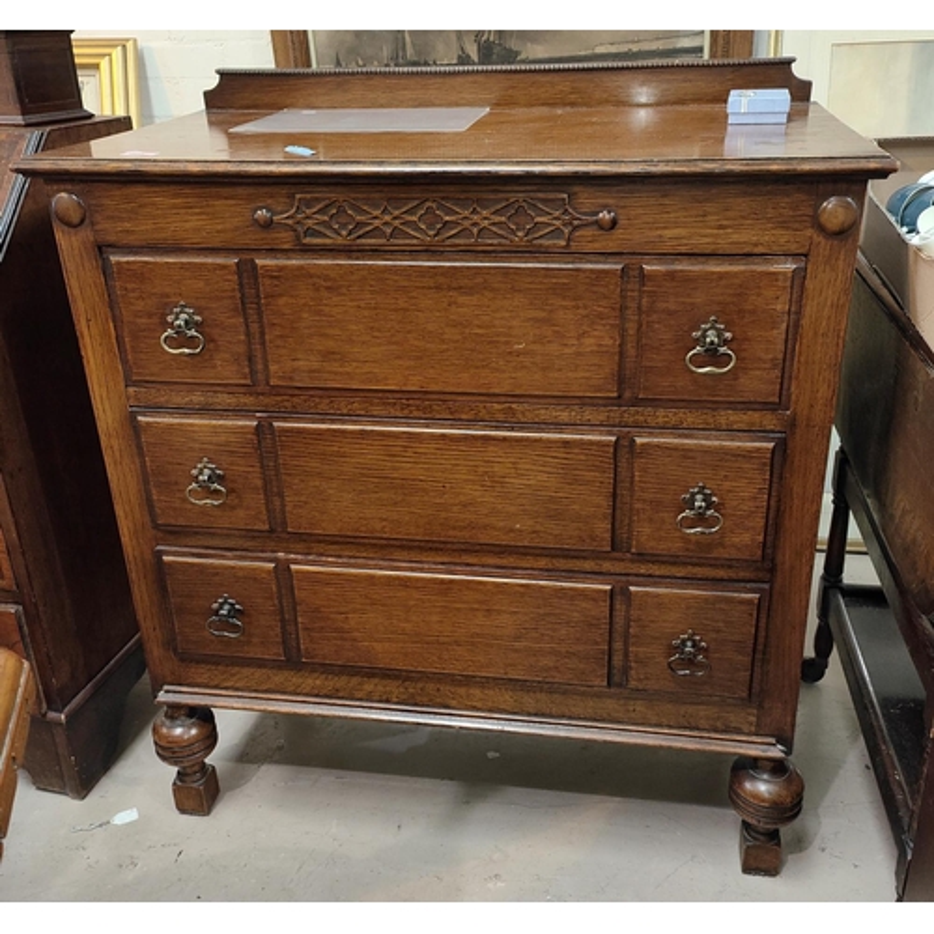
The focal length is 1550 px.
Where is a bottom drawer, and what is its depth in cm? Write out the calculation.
Position in the image: (469, 626)
Opposite edges: (172, 604), (755, 643)
Size in the image = √((755 - 172)² + (643 - 604)²) = 584 px
Physical size ≈ 70.8 cm
Depth = focal length × physical size / size in the image = 1550 × 70.8 / 584 = 187.9 cm
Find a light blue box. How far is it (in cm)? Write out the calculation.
Position in the image: (759, 105)
Opposite edges: (727, 109), (791, 103)
Size in the image = √((791 - 727)² + (109 - 103)²) = 64 px
Physical size ≈ 7.4 cm
Depth = focal length × physical size / size in the image = 1550 × 7.4 / 64 = 179.2 cm
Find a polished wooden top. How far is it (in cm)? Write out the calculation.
Position in the image: (503, 137)
Opposite edges: (17, 167), (891, 159)
Size in the image = √((891 - 17)² + (167 - 159)²) = 874 px
Physical size ≈ 101.2 cm
Depth = focal length × physical size / size in the image = 1550 × 101.2 / 874 = 179.5 cm
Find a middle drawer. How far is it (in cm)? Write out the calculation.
Position in the image: (467, 482)
Opposite edges: (148, 471), (770, 499)
Size in the image = √((770 - 148)² + (499 - 471)²) = 623 px
Physical size ≈ 72.2 cm
Depth = focal length × physical size / size in the image = 1550 × 72.2 / 623 = 179.6 cm
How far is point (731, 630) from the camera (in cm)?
180.9
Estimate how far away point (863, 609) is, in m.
2.192
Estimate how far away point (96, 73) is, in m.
2.490
